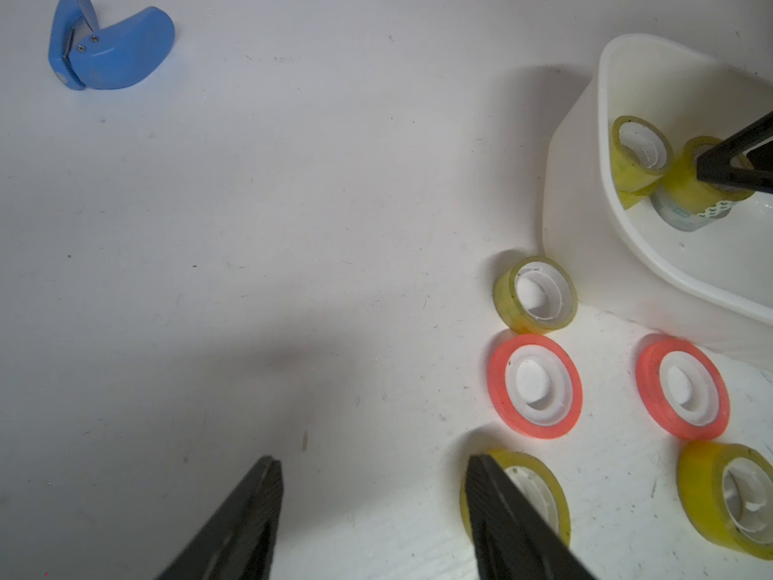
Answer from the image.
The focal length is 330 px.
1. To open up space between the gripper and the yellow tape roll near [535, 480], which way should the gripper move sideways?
left
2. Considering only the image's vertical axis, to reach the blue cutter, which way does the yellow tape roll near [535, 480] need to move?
up
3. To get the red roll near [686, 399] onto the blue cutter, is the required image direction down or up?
up
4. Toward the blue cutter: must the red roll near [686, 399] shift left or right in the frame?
left
